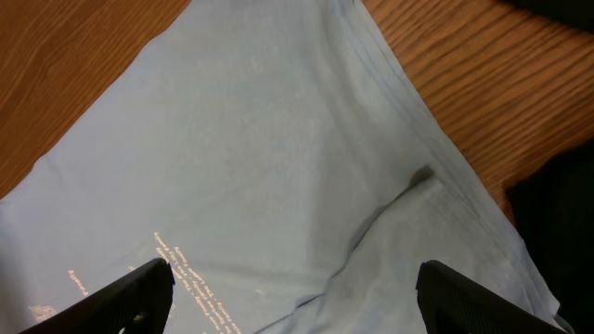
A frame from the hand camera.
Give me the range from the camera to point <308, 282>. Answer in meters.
0.257
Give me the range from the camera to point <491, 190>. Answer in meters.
0.211
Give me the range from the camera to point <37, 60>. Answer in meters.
0.292
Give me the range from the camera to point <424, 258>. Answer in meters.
0.230
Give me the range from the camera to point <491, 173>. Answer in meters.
0.209
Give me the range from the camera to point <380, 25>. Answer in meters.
0.212
